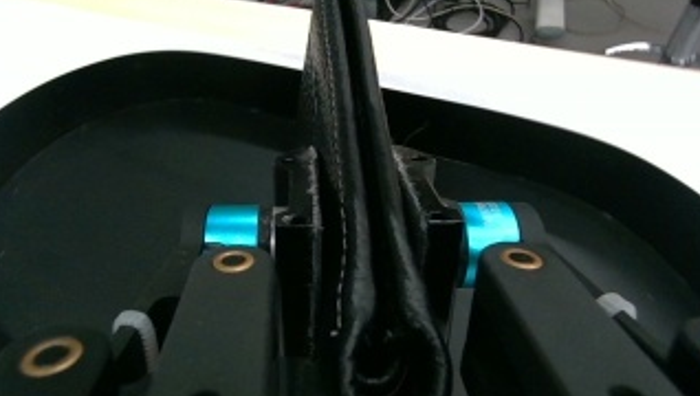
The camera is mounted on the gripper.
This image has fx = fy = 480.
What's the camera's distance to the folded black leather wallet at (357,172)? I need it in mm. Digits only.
97

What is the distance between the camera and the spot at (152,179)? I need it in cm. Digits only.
20.5

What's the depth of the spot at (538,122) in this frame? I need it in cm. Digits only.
17.5

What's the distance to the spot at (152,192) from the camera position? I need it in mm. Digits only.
200

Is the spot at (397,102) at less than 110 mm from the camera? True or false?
False.

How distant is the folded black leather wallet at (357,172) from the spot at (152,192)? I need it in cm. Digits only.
13.5

